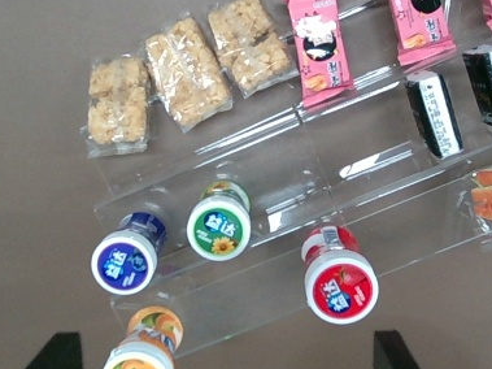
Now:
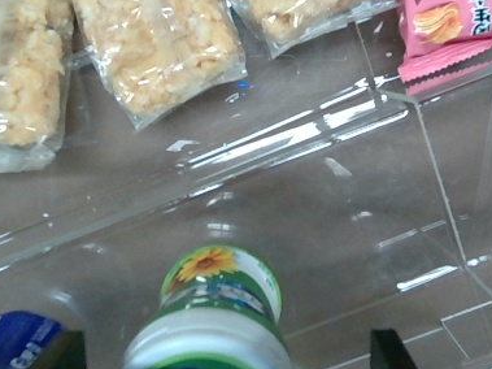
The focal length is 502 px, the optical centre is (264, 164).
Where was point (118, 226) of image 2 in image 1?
[171, 180]
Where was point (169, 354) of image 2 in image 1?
[207, 207]
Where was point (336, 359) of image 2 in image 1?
[285, 246]
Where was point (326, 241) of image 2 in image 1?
[277, 184]
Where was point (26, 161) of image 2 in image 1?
[134, 148]
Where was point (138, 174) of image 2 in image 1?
[181, 153]
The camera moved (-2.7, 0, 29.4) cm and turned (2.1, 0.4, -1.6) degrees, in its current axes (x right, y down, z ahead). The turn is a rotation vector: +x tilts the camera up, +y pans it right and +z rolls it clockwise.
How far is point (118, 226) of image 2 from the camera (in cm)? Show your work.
Match in image 1: (171, 180)
Lens distortion: small
With the camera's turn undone = (171, 180) rotated by (-2.1, -0.4, 1.6) degrees = (167, 196)
Disparity in x = 167 − 118 = 49 px
Pixels from centre = 167 − 264 = -97 px
Depth = (focal length × move right − pixels from centre × move ahead) / disparity = (502 × (-2.7) − (-97) × 29.4) / 49 = (-1355.4 − (-2851.8)) / 49 = 1496.4 / 49 = 30.5 cm
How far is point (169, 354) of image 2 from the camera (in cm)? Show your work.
Match in image 1: (207, 207)
Lens distortion: small
With the camera's turn undone = (207, 207) rotated by (-2.1, -0.4, 1.6) degrees = (202, 224)
Disparity in y = 224 − 354 = -130 px
Pixels from centre = 224 − 164 = 60 px
Depth = (focal length × move down − pixels from centre × move ahead) / disparity = (502 × 0 − 60 × 29.4) / (-130) = (0 − 1764) / (-130) = -1764 / (-130) = 13.6 cm
